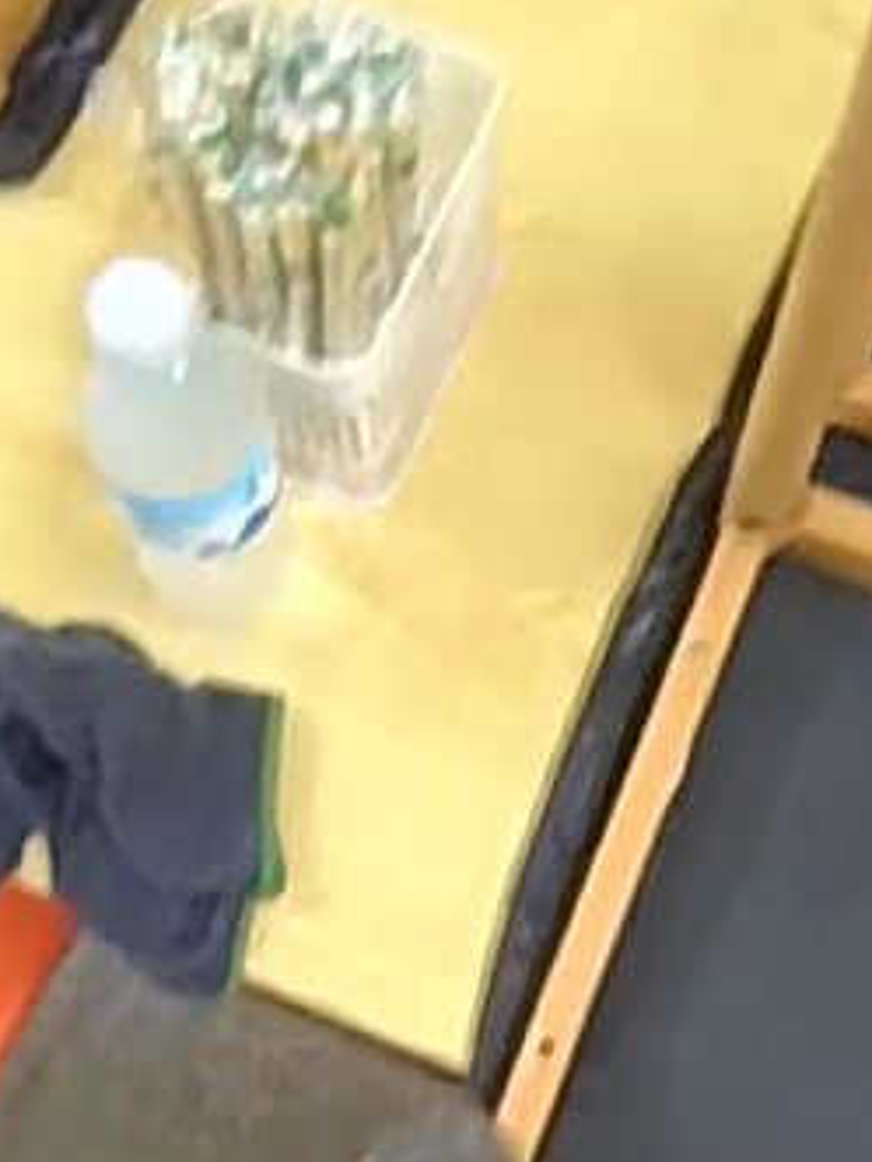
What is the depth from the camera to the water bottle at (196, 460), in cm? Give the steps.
Opposite edges: (127, 256), (226, 623)
True size parallel to the image plane ≈ 14.5 cm
Size in pixels = √((226 − 127)² + (623 − 256)²) = 380 px
Focal length ≈ 2060 px
Distance = focal length × true size / size in pixels = 2060 × 14.5 / 380 = 78.6 cm
